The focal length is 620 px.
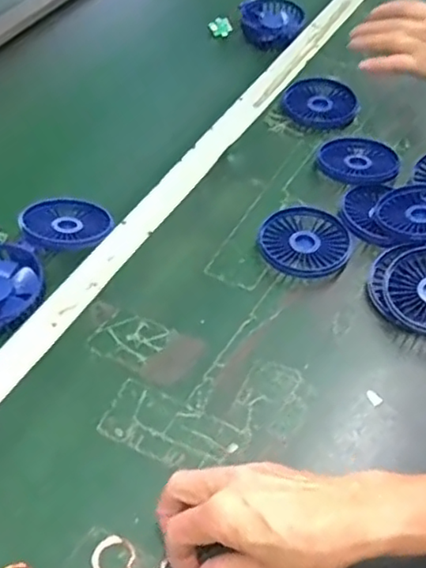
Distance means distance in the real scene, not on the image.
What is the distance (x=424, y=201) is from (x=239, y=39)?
0.410 meters

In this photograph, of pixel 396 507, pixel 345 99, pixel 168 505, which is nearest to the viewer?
pixel 396 507

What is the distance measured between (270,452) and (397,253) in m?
0.219

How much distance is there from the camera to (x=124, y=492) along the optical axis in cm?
45.9

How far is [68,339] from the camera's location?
54.3cm

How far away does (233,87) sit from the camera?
0.840 m

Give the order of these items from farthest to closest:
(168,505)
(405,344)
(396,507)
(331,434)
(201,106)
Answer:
(201,106), (405,344), (331,434), (168,505), (396,507)

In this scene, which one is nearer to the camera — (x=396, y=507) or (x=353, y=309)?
(x=396, y=507)

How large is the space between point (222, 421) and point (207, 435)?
0.016m

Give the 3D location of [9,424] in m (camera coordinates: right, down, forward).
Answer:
(-0.155, 0.108, 0.493)

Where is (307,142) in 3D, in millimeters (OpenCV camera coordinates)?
(107, -159, 692)

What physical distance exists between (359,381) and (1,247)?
1.187 feet

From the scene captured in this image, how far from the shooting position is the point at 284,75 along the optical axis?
2.518 feet

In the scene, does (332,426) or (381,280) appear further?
(381,280)

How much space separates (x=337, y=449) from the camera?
0.470m

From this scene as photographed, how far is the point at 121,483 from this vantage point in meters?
0.464

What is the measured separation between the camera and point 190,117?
0.861 metres

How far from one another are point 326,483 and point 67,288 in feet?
1.032

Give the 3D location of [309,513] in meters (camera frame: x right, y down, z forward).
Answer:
(0.057, 0.136, 0.363)

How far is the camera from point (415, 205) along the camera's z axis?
0.593 meters

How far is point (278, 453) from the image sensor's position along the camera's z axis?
470 millimetres

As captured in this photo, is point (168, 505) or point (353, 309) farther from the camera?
point (353, 309)

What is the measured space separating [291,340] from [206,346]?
0.239ft
